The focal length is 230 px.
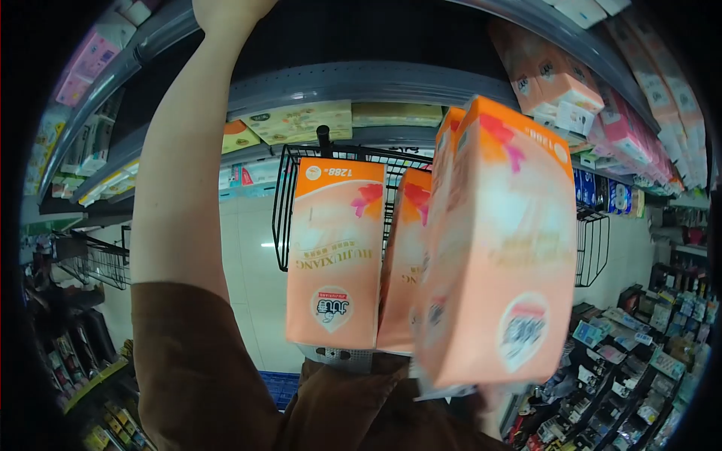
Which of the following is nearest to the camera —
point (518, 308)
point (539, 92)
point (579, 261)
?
point (518, 308)

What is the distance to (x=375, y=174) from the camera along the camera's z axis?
0.39 meters

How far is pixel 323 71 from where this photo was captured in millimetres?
370

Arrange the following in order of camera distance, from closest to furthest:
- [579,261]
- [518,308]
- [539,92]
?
[518,308]
[539,92]
[579,261]

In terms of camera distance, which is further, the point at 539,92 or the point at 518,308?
the point at 539,92

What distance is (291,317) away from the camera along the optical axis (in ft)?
1.14

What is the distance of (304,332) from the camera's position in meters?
0.35

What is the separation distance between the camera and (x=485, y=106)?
21.1 cm

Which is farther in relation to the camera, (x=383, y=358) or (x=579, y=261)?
(x=579, y=261)

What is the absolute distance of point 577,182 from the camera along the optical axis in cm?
116.1

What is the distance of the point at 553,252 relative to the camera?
0.612 feet

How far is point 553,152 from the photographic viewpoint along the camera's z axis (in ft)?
0.68

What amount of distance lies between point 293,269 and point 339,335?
0.13 metres

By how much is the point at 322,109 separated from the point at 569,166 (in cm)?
52.9

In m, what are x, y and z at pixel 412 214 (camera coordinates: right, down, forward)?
(0.066, -0.046, 0.384)

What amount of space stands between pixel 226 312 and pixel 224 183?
1291 millimetres

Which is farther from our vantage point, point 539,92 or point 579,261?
point 579,261

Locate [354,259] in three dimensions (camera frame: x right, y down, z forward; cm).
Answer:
(-2.9, 2.7, 36.3)

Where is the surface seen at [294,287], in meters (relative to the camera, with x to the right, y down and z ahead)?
(-0.125, 0.072, 0.350)

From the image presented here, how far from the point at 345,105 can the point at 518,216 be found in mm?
479

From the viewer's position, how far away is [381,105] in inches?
24.54

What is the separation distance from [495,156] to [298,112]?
48.2 cm

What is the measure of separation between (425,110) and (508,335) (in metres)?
0.71
